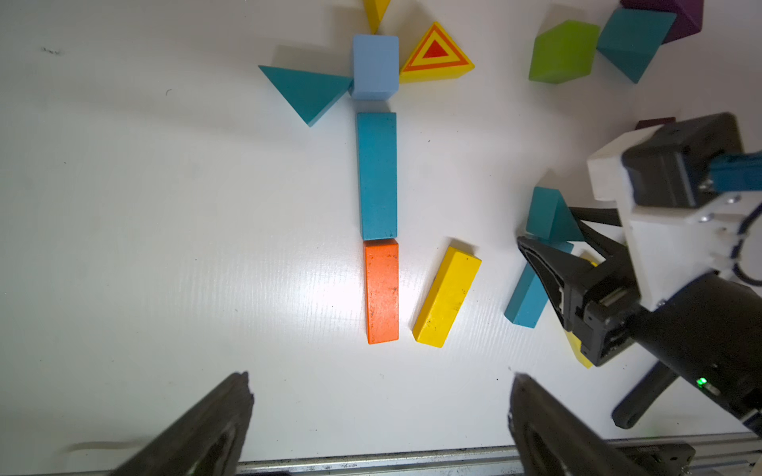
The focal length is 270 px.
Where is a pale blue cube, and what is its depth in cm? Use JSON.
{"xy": [375, 66], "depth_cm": 17.0}
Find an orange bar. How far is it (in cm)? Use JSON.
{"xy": [382, 290], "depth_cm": 23.1}
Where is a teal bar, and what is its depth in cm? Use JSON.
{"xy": [377, 175], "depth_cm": 20.4}
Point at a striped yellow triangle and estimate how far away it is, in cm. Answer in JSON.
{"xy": [435, 56], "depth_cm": 17.7}
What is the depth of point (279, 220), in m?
0.213
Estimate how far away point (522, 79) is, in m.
0.220
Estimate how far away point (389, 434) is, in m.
0.297
